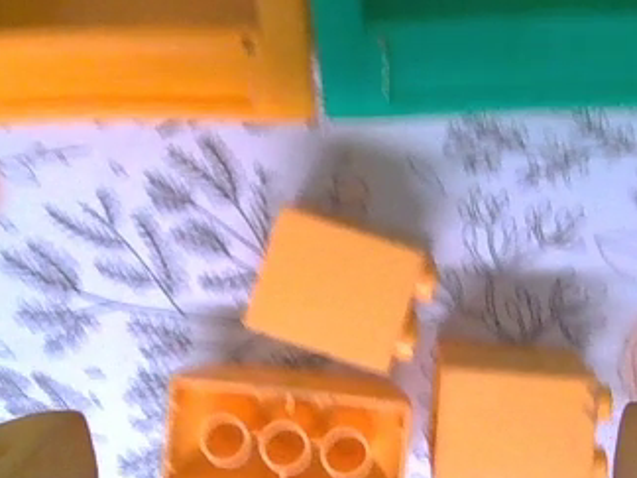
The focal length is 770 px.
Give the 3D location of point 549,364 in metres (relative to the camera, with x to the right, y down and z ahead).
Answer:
(0.060, 0.032, 0.202)

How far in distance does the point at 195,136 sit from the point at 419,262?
78 millimetres

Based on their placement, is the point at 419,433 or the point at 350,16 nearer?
the point at 350,16

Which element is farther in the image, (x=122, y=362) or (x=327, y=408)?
(x=122, y=362)

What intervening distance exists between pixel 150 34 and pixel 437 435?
119 mm

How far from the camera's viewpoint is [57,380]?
0.236 m

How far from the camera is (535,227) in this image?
0.712 ft

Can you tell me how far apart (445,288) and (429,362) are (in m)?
0.022

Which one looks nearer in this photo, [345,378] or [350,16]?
[350,16]

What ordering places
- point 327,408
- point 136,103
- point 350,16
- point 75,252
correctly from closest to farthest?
point 350,16, point 136,103, point 327,408, point 75,252

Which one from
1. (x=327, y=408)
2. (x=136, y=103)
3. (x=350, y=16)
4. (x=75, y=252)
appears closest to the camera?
(x=350, y=16)

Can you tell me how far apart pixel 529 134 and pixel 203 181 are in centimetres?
9.5

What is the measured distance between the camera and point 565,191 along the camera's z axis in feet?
0.706

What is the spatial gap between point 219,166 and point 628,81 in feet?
0.375

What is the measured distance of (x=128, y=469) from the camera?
23.7 cm

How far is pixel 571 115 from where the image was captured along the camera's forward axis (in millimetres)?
212

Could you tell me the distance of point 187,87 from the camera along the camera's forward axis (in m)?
0.186

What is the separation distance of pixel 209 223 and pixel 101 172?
36 mm

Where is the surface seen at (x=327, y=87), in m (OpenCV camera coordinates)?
(0.002, -0.035, 0.177)

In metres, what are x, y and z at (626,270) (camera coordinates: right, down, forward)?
(0.087, 0.009, 0.216)

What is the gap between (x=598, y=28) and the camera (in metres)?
0.166

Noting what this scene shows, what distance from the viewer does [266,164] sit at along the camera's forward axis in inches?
8.78

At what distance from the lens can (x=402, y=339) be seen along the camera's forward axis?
195 mm
